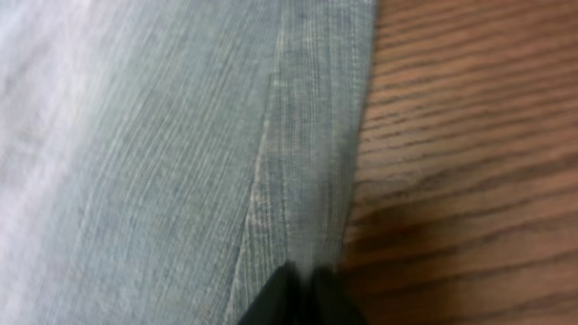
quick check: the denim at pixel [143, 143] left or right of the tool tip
left

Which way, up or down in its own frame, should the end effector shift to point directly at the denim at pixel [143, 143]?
Up.

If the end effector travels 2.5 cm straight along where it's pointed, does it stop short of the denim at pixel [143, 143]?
Yes.

